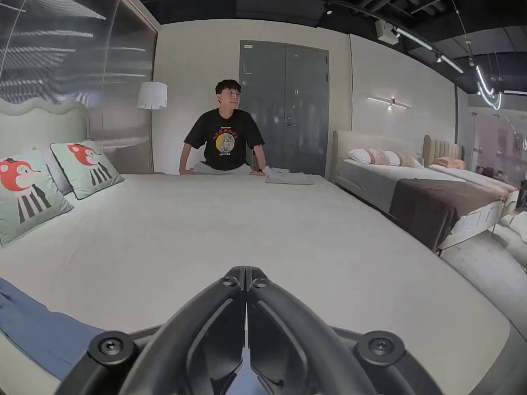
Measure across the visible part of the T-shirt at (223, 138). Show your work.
True size ≈ 52.8 cm
Edge pixels: (204, 158), (248, 113)
Size in pixels = √((248 - 204)² + (158 - 113)²) = 63 px
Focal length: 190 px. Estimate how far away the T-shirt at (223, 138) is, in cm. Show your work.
Depth = focal length × true size / size in pixels = 190 × 52.8 / 63 = 159.2 cm
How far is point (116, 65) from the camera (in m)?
1.564
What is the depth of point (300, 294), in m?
0.340
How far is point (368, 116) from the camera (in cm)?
281.6
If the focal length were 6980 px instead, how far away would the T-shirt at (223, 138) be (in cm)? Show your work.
Depth = focal length × true size / size in pixels = 6980 × 52.8 / 63 = 5849.9 cm
